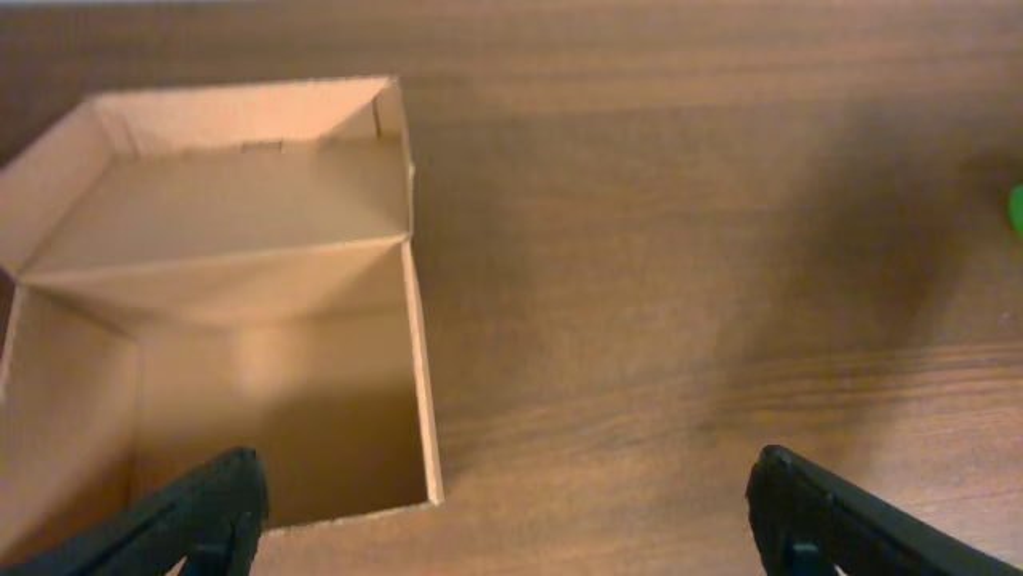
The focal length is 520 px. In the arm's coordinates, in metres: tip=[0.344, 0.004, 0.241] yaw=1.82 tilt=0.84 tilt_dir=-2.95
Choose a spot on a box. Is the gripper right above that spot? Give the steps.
Box: at (214, 325)
Spot straight below the gripper: (483, 490)
Offset right in the picture ~ -0.185 m
Offset up in the picture ~ 0.101 m
Picture right, in the arm's axes = (cos(yaw), sin(yaw)) = (cos(1.82), sin(1.82)) = (-0.247, 0.969)
Picture up, in the arm's axes = (-sin(yaw), cos(yaw)) = (-0.969, -0.247)
Move = offset right * picture right + offset up * picture up = -0.185 * (-0.247, 0.969) + 0.101 * (-0.969, -0.247) = (-0.052, -0.204) m
Target = tip + move = (0.344, 0.004) + (-0.052, -0.204) = (0.292, -0.200) m
Distance to move = sqrt((-0.052)**2 + (-0.204)**2) = 0.211 m
Lined up (within 0.02 m)? 0.211 >= 0.02, so no
